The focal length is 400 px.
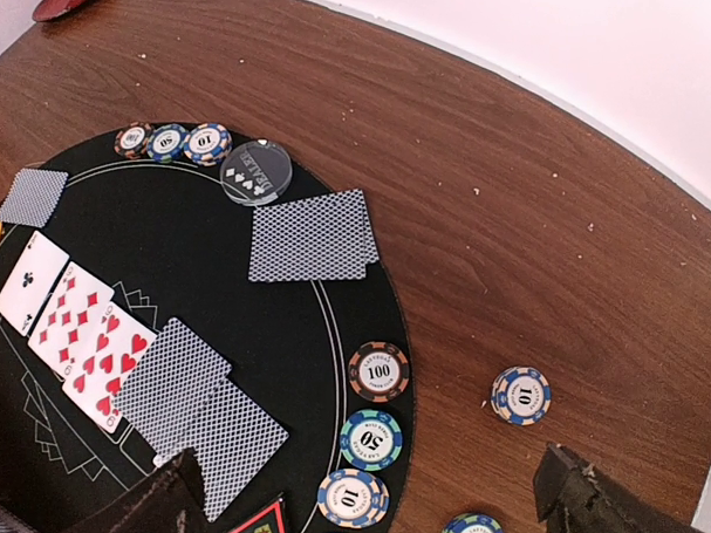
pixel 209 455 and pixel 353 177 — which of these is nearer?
pixel 209 455

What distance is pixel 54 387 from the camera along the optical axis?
24.8 centimetres

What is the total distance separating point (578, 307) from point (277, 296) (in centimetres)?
23.5

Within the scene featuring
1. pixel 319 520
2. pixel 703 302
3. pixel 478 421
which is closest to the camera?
pixel 319 520

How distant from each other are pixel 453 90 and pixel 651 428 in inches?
14.33

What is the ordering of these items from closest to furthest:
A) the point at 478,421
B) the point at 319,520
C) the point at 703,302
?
1. the point at 319,520
2. the point at 478,421
3. the point at 703,302

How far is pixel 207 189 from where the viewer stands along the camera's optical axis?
313mm

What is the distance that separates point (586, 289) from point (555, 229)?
59 mm

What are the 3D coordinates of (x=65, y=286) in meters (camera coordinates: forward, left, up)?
(0.277, 0.248, -0.017)

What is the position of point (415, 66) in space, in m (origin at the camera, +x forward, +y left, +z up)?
(0.377, -0.061, 0.209)

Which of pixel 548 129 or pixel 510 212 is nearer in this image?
pixel 510 212

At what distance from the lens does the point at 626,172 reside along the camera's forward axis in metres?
0.339

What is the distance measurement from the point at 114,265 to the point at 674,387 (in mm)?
488

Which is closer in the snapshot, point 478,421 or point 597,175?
point 478,421

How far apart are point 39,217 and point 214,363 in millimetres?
242

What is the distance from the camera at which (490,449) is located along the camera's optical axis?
246 millimetres

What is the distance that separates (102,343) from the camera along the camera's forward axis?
259 millimetres

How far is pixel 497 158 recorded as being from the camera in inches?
13.19

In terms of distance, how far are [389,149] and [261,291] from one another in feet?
0.532

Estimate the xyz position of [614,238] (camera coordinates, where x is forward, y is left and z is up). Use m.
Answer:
(0.310, -0.236, 0.026)

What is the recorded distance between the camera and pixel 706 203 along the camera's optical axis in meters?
0.338

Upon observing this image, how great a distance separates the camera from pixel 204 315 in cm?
27.4

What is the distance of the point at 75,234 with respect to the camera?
0.297 metres
